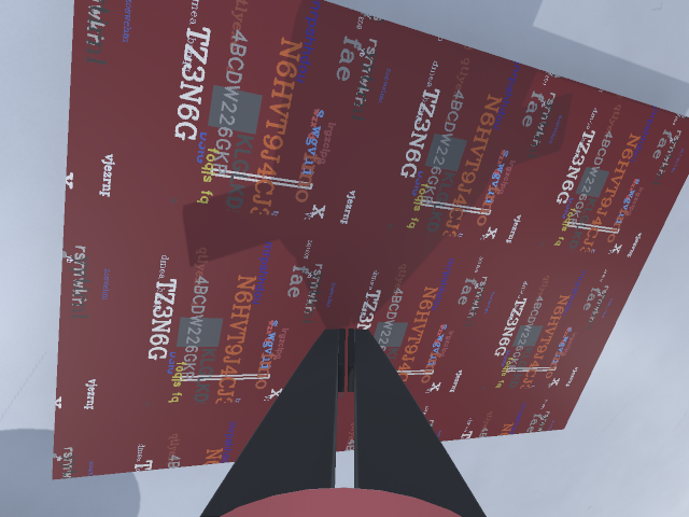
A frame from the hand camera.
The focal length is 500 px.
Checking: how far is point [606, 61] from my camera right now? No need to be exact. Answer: 8 inches
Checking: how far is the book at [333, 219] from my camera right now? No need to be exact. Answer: 6 inches
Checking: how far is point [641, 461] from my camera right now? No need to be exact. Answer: 14 inches
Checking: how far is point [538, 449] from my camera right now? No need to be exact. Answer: 12 inches
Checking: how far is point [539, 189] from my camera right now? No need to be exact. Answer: 8 inches
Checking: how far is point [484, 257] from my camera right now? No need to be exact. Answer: 8 inches
